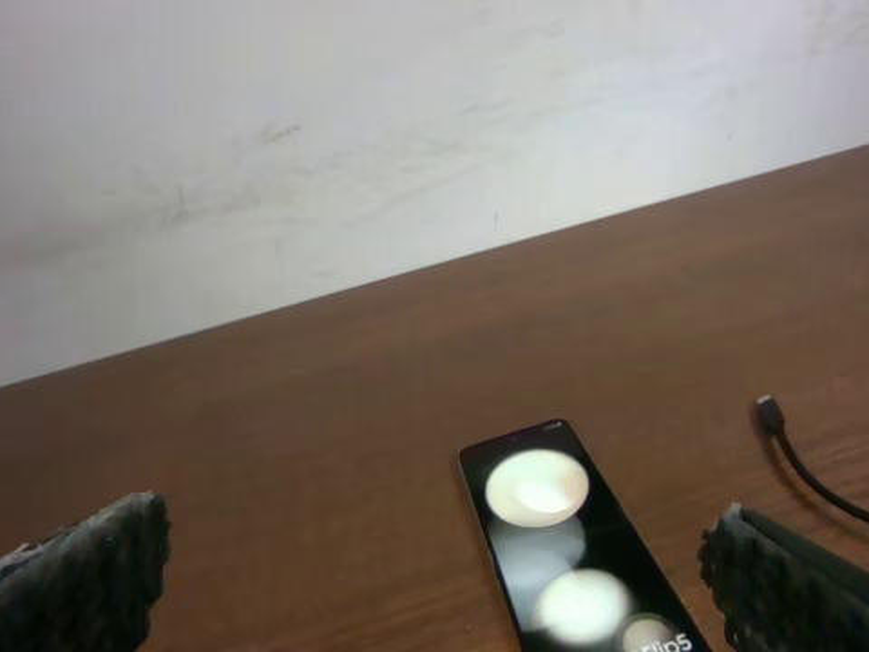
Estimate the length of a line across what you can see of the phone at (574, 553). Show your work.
Real size ≈ 7.0 cm
Opposite edges: (498, 579), (635, 533)
Size in pixels = sqrt((635 - 498)^2 + (579 - 533)^2) = 145 px
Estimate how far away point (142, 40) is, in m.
0.490
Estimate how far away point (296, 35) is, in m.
0.508
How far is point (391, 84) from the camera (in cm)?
53.8
